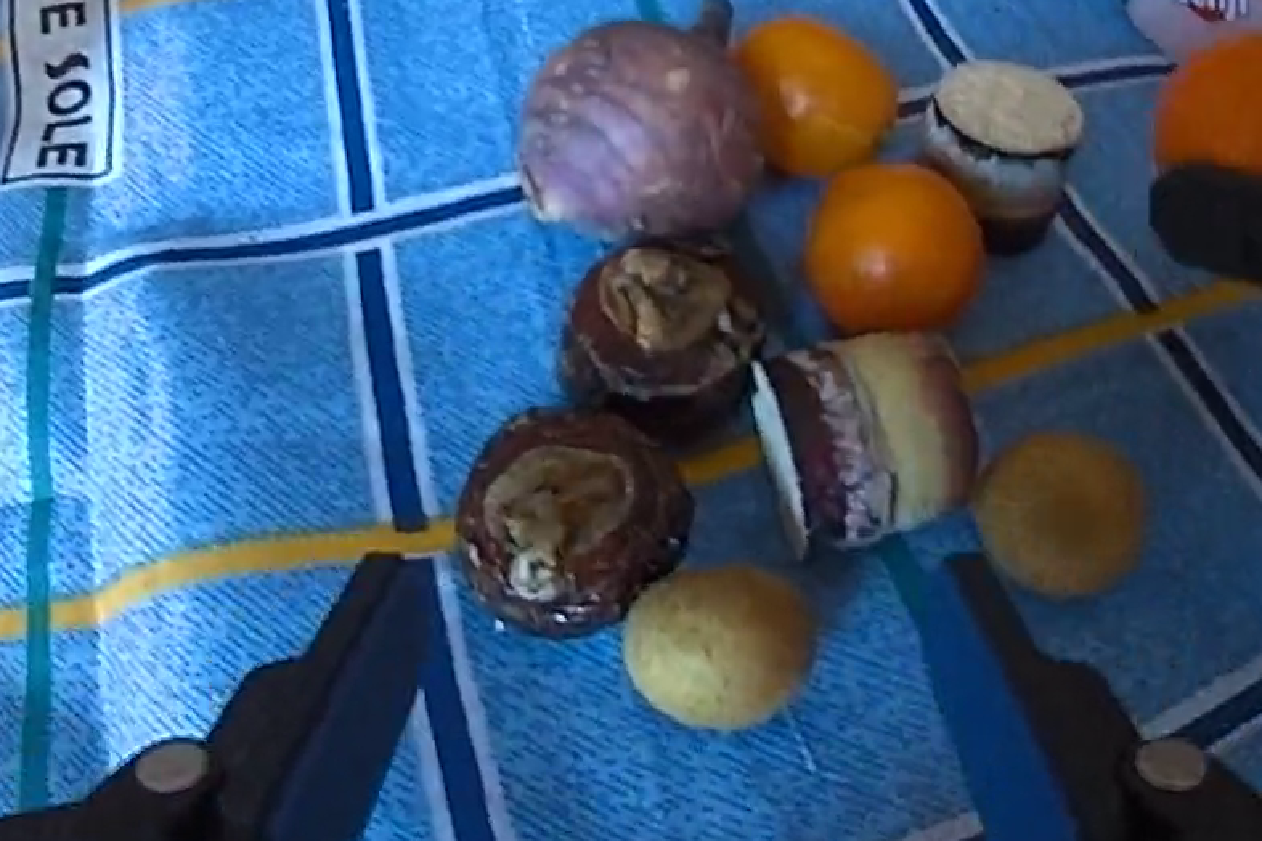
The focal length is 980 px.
**Question:** Pushed sideways the long way to the frame's border, which border does the brown round fruit at pixel (x=1062, y=503) hit, right or left? Return JSON.
**Answer:** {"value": "left"}

**Question:** Turning the photo upside down by spinning it 180 degrees, on which side would the brown round fruit at pixel (x=1062, y=503) appear, left or right? Return JSON.
**Answer:** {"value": "left"}

